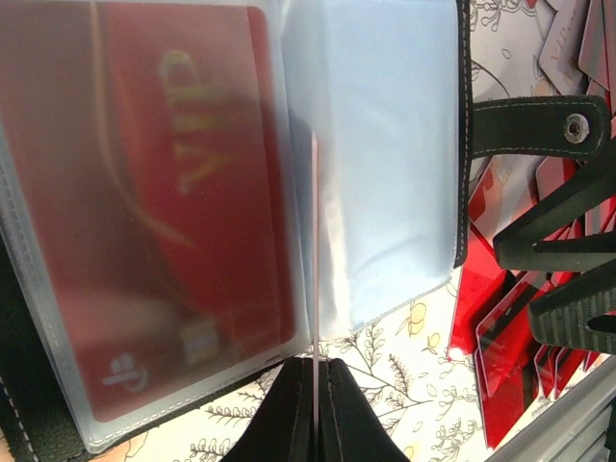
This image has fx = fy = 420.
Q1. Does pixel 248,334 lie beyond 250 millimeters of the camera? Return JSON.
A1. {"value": false}

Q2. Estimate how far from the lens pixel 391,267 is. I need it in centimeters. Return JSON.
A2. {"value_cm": 13.2}

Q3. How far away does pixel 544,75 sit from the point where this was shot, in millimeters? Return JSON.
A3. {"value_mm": 184}

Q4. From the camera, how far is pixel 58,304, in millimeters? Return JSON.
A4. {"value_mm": 83}

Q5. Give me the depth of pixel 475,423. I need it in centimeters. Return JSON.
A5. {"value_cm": 21.9}

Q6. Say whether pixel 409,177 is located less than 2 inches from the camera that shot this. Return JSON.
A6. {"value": false}

